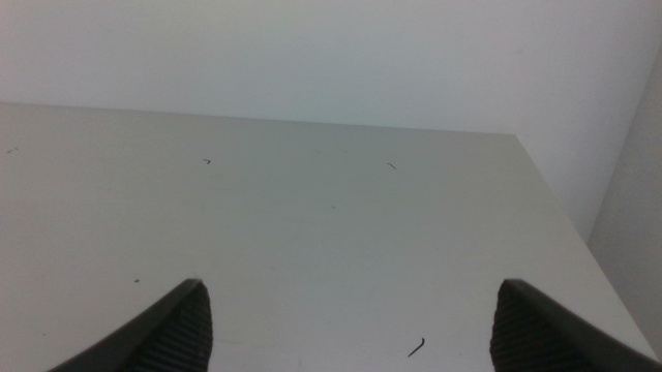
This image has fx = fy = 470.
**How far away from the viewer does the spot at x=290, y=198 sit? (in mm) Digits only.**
479

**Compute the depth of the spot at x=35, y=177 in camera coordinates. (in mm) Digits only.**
483

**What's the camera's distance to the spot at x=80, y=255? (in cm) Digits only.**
38

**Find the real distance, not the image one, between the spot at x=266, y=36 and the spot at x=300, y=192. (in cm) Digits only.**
23

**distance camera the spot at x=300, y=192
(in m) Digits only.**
0.49

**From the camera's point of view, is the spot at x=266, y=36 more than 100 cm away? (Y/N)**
N.

